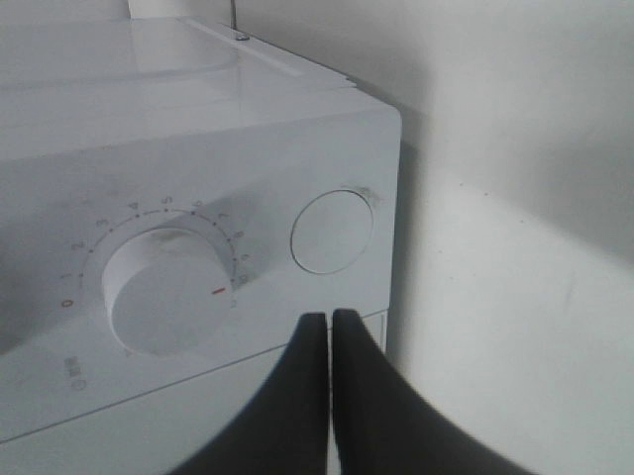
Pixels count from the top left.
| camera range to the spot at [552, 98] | 14 cm |
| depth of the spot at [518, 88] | 16 cm |
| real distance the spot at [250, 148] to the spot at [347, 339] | 8 cm |
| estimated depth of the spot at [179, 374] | 19 cm |
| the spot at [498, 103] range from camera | 16 cm |
